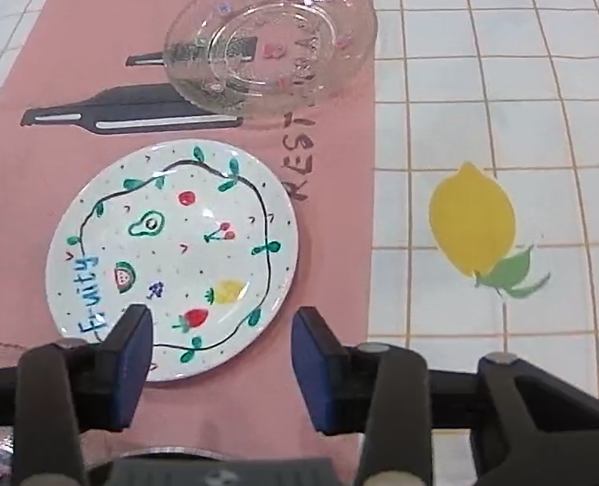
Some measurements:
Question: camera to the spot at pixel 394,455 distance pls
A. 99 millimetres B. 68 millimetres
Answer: B.

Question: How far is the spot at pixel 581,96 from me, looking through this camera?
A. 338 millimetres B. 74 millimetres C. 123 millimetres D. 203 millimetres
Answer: A.

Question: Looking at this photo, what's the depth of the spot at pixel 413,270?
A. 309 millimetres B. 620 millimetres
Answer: A.

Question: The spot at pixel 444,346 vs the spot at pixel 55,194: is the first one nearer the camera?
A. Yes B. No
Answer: A.

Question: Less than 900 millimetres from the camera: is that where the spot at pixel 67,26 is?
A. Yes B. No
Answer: A.

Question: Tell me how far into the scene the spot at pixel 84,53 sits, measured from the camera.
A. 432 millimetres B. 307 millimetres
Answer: A.

